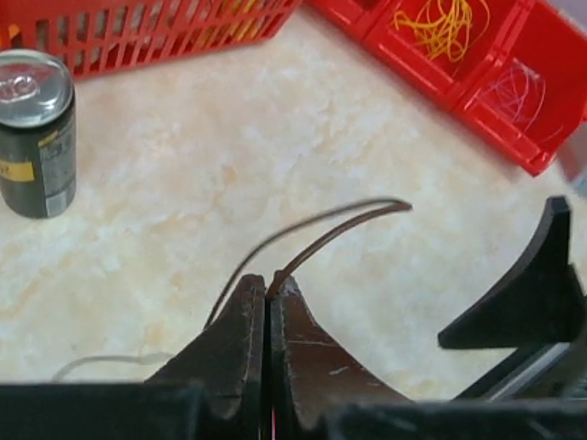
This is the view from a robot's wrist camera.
(1) Quick one: depth of pixel (114, 209) (inches)?
Solution: 18.3 in
(2) Measure pixel (121, 365) to pixel (553, 43), straight line. Answer in inches.
Solution: 23.7 in
(3) What's the distance between pixel (353, 173) and pixel (239, 51) (inches)?
Solution: 6.7 in
